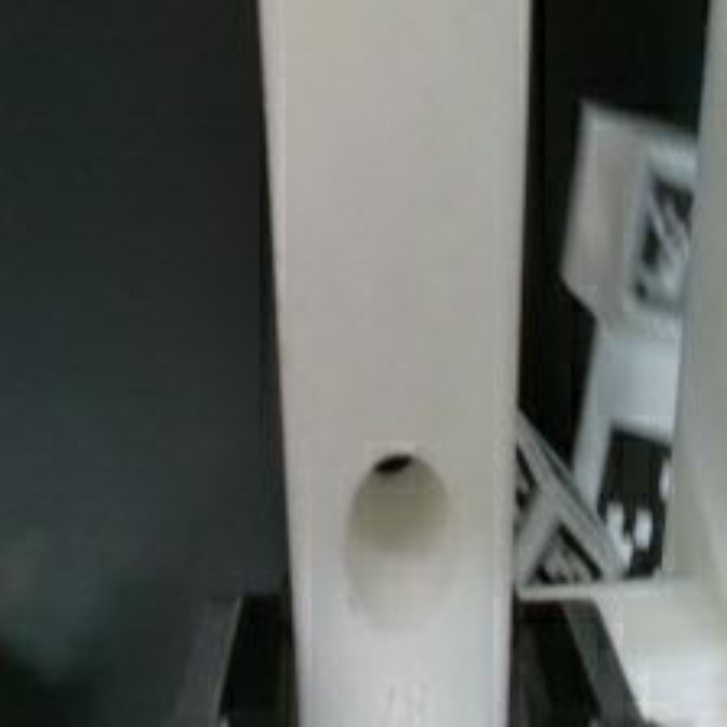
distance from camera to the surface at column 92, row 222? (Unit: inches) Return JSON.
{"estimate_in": 6.1}

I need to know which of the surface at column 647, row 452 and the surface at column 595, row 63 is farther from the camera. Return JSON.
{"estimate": "surface at column 647, row 452"}

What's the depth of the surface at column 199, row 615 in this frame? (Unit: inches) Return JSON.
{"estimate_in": 7.2}

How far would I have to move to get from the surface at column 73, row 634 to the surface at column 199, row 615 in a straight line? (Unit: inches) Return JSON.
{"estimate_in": 1.7}

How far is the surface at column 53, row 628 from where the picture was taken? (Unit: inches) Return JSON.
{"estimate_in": 7.0}

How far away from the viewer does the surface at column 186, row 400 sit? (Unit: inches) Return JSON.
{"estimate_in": 6.6}

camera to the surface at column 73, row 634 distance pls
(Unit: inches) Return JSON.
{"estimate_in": 7.1}

